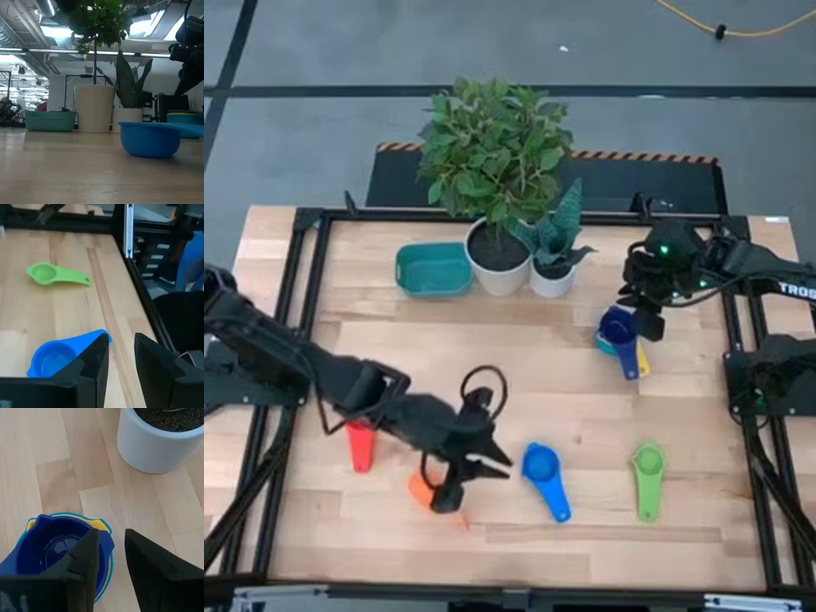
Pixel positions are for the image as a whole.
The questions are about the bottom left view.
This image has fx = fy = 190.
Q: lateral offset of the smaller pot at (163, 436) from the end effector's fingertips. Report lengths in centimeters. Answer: Looks like 5.2 cm right.
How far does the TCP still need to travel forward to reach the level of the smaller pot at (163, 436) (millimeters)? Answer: Roughly 85 mm ahead of the tips.
